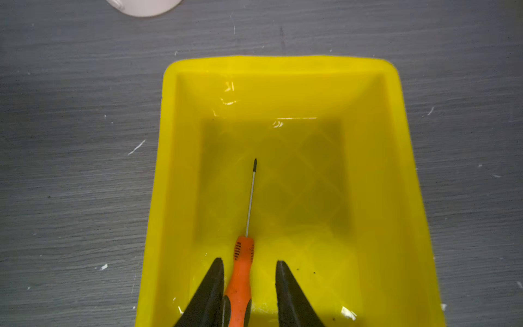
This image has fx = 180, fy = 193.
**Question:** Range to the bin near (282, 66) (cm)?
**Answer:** 14 cm

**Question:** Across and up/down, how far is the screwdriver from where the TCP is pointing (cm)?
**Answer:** Left by 1 cm / down by 7 cm

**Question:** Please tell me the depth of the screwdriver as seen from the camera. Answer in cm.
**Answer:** 15 cm

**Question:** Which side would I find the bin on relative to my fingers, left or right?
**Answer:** Right

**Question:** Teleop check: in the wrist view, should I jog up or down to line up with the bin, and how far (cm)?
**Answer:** Up by 9 cm

